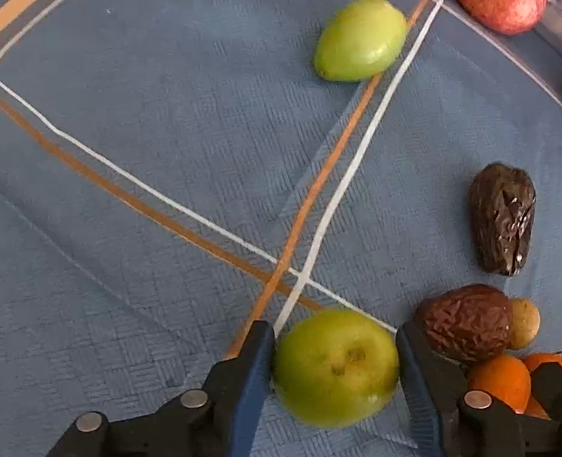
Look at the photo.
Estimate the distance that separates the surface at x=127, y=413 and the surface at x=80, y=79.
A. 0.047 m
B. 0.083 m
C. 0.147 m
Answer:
C
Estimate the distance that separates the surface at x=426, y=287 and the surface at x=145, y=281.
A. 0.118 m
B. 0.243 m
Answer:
A
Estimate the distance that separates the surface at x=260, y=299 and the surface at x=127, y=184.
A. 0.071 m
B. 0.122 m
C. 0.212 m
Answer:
A
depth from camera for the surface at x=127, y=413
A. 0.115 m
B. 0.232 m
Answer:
A
